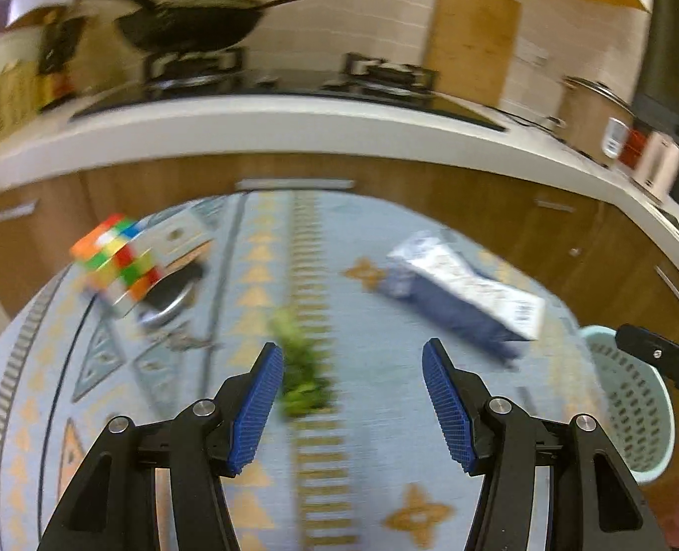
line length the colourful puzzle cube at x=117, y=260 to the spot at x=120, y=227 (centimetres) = 4
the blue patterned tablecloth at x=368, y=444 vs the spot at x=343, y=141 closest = blue patterned tablecloth at x=368, y=444
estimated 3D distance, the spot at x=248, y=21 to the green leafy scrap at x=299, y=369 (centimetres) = 57
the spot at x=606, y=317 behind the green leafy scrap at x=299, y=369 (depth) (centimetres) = 37
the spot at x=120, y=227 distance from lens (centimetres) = 20
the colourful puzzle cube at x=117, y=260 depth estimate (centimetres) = 19
